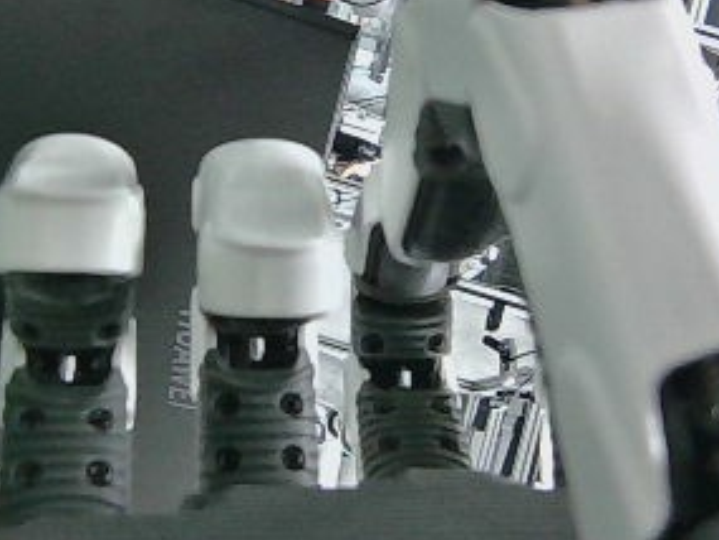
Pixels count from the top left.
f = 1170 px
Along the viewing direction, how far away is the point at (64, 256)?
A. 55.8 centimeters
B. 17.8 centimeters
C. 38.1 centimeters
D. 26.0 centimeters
B
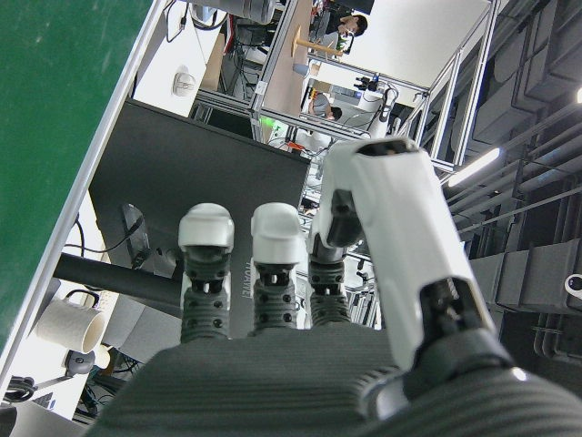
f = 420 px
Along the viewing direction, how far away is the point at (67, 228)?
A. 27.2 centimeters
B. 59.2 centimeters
A
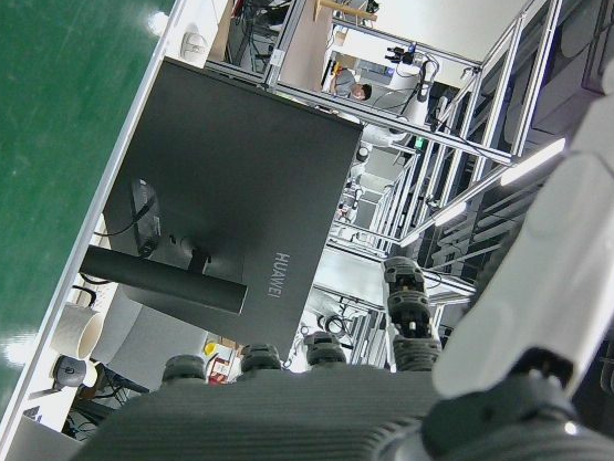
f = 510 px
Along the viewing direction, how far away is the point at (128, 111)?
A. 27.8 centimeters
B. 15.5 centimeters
A
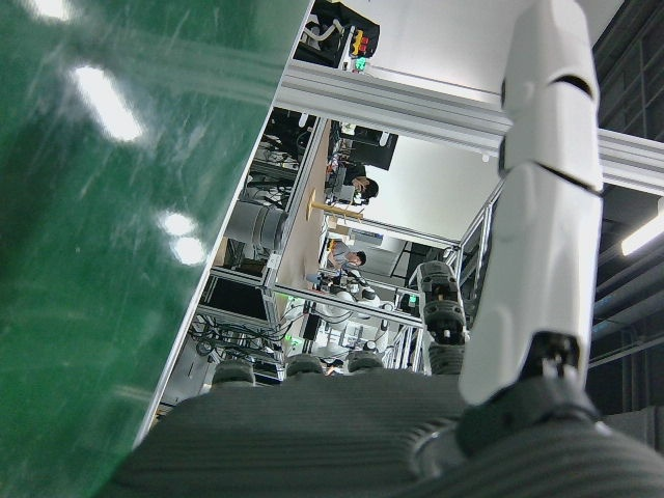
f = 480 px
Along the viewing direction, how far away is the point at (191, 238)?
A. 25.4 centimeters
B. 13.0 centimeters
A
